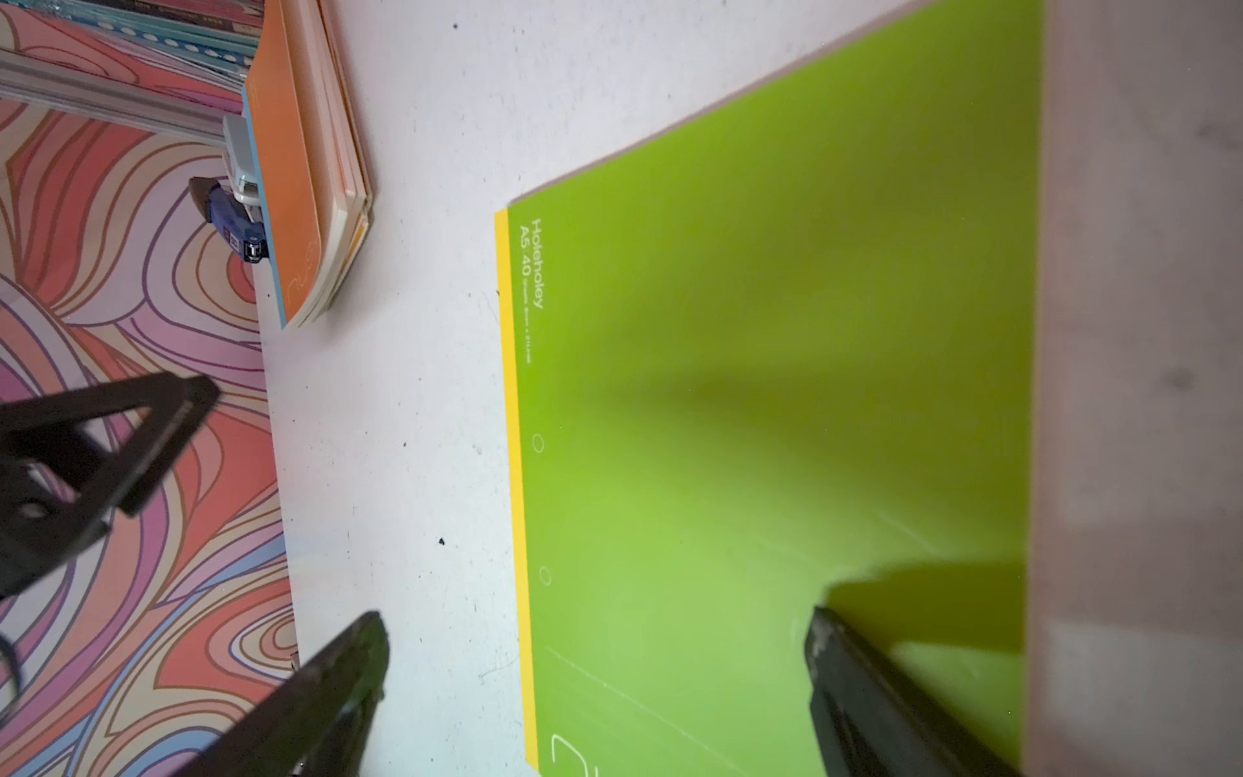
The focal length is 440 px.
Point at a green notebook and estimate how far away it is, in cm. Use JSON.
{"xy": [770, 289], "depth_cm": 10.2}
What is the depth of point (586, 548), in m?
0.154
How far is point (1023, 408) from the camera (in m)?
0.075
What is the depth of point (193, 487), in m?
0.588
